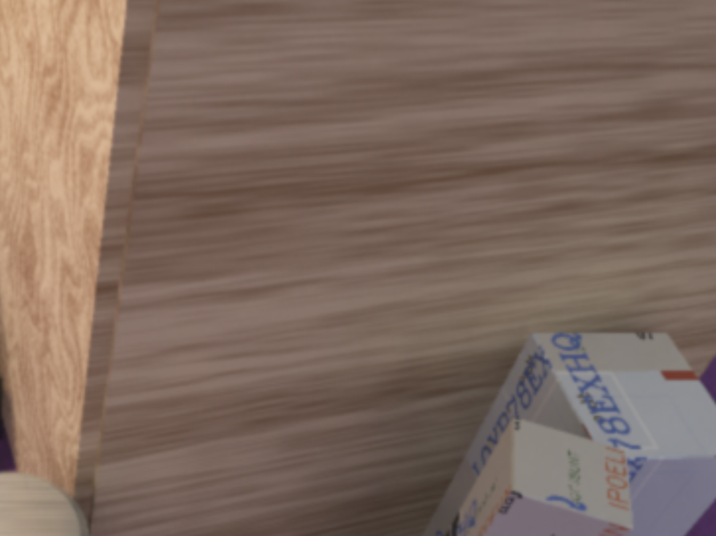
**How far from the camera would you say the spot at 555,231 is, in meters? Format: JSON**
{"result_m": 0.418}

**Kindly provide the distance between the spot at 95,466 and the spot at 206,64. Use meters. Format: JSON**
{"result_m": 0.191}

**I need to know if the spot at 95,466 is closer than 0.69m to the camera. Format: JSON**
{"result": true}

